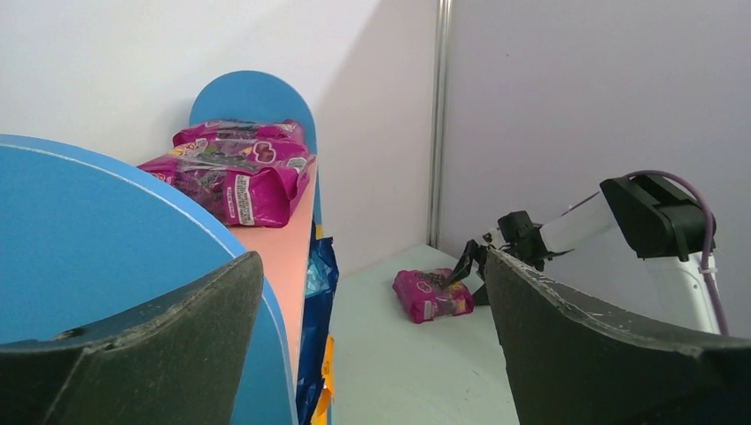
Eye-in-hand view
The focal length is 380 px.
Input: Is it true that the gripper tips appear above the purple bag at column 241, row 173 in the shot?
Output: no
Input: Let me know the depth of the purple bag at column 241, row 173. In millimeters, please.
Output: approx. 354mm
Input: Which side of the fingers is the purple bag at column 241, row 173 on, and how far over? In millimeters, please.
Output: left by 124mm
